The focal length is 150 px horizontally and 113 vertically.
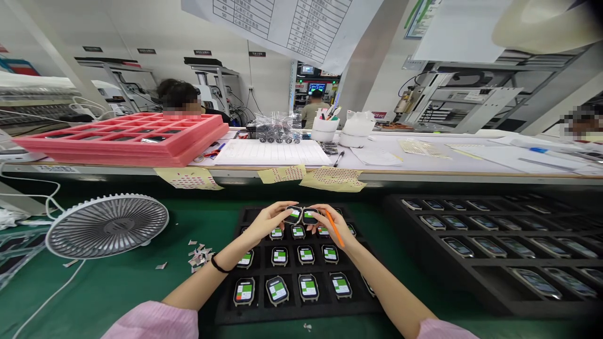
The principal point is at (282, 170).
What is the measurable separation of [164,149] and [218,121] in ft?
1.023

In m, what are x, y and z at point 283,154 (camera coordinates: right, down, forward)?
(0.003, -0.062, 0.435)

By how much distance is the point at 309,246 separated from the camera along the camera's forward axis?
38.8 centimetres

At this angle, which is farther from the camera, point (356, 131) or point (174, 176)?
point (356, 131)

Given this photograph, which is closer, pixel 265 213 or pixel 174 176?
pixel 265 213

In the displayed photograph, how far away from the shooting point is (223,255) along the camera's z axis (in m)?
0.265

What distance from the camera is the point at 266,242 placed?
392mm

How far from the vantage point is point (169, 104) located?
829 mm

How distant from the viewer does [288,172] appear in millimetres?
390

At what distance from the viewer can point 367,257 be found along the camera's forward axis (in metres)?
0.283

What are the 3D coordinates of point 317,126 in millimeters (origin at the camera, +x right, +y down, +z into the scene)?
(124, -209, 535)

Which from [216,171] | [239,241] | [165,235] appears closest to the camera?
[239,241]

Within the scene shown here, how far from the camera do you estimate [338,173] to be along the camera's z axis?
1.297 feet

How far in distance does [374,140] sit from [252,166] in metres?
0.523

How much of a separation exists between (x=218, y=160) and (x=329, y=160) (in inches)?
11.70

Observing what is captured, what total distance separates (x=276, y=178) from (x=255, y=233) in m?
0.182

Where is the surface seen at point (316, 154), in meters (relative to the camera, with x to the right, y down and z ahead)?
(0.103, -0.064, 0.446)

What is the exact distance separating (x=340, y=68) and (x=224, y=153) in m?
0.353

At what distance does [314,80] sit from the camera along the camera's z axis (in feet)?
7.736

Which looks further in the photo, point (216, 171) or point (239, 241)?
point (216, 171)

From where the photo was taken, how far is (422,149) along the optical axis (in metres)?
0.539

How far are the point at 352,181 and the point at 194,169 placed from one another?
1.384 ft

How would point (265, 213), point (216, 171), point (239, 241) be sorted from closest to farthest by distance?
point (239, 241), point (265, 213), point (216, 171)
